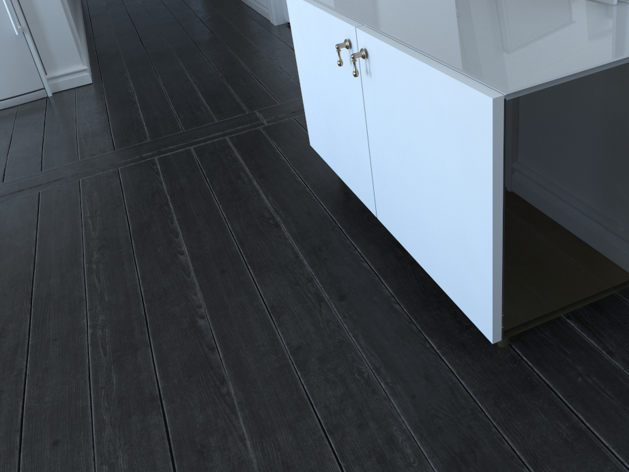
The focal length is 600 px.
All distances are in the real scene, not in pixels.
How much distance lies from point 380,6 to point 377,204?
14.4 feet

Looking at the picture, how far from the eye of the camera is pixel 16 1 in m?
3.36

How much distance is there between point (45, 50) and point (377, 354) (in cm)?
308

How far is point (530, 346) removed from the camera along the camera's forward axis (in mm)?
1549

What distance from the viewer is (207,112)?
10.2ft

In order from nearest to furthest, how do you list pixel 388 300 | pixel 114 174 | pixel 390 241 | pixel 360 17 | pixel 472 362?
pixel 472 362, pixel 388 300, pixel 390 241, pixel 114 174, pixel 360 17

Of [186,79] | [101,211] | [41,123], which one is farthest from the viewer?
[186,79]

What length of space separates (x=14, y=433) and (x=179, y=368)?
16.7 inches

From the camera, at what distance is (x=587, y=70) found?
13.8 feet

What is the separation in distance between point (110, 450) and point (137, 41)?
372cm

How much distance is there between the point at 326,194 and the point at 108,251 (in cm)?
82

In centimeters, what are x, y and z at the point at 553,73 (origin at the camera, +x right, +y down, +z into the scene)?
(318, -216, 785)

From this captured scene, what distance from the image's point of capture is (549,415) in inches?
54.7

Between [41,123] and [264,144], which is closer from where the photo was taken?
[264,144]

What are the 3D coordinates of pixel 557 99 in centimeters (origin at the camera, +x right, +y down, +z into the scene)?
(357, -200, 869)

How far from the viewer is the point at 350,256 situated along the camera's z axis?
76.7 inches

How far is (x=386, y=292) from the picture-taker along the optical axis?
1.79m

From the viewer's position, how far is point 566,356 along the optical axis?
1509mm

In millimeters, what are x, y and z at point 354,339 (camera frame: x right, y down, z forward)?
(107, 274, 1655)

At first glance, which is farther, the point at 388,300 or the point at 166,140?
the point at 166,140

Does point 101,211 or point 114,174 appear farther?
point 114,174

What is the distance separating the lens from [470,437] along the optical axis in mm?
1372

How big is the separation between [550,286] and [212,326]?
8.08 m
